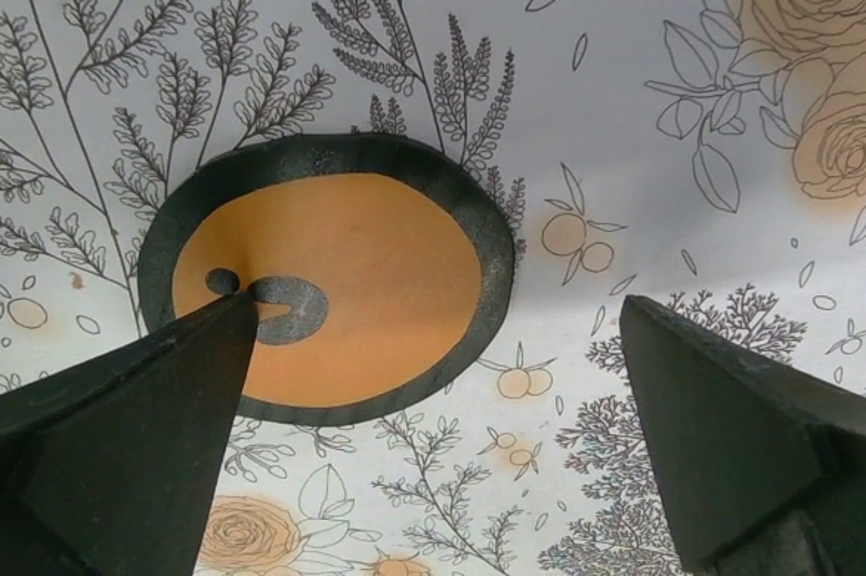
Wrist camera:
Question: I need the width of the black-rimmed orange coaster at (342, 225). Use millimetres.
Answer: 88 millimetres

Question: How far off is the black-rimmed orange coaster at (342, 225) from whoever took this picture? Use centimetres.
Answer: 14.2 centimetres

